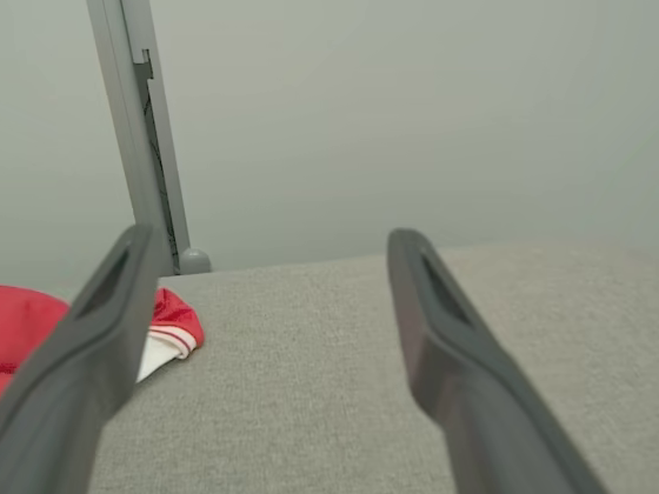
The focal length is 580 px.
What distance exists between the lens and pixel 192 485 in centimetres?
25.9

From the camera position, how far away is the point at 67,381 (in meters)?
0.071

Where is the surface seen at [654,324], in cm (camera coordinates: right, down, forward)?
(19.1, 4.5, 35.9)

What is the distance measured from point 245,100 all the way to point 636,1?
1.452 feet

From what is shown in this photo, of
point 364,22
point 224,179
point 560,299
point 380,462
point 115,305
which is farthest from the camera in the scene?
point 224,179

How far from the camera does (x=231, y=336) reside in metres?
0.361

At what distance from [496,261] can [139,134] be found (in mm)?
436

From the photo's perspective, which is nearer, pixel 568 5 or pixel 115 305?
pixel 115 305

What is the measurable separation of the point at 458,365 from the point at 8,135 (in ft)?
2.301

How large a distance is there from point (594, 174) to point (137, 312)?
0.745 metres

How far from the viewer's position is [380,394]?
12.11 inches

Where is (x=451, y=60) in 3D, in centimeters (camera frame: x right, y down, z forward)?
(13.6, -21.2, 65.2)

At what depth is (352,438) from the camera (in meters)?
0.282

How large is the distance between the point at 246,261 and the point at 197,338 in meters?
0.401

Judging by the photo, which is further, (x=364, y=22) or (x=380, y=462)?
(x=364, y=22)

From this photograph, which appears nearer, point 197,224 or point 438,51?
point 438,51

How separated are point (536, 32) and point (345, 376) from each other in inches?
19.69

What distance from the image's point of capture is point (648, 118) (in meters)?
0.704

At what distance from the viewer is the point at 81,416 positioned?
7.1 cm

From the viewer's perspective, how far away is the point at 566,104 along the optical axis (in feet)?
2.256

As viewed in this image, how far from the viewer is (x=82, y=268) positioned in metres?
0.727

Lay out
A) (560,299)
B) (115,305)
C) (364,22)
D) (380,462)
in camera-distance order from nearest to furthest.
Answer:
(115,305) → (380,462) → (560,299) → (364,22)

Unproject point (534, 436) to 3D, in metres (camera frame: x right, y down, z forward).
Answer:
(0.023, 0.022, 0.069)
